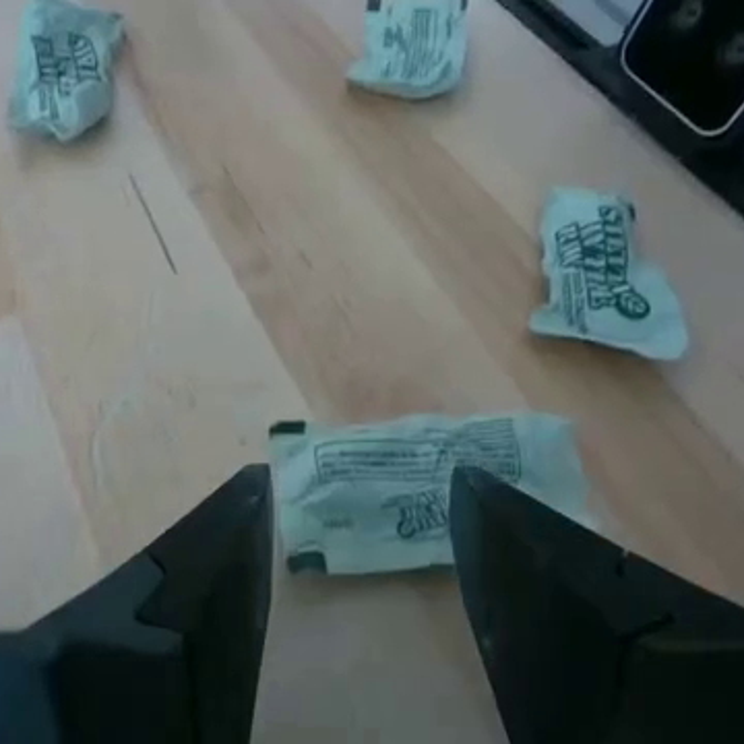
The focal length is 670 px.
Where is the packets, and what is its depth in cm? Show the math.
Location: (418, 486)
Edges: (430, 413), (439, 566)
Span in pixels = √((439 - 430)² + (566 - 413)²) = 153 px
Real span ≈ 2.9 cm
Depth = focal length · real span / span in pixels = 670 · 2.9 / 153 = 12.7 cm
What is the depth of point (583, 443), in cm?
13.6
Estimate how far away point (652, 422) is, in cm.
14.1
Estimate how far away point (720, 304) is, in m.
0.163
